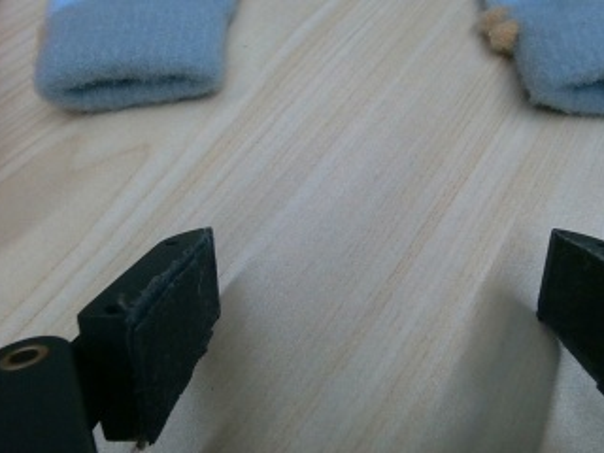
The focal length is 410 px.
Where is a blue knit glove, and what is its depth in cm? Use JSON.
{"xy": [131, 51], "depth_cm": 12.3}
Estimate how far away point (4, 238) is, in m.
0.113
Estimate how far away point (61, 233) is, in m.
0.114
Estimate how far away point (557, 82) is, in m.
0.122
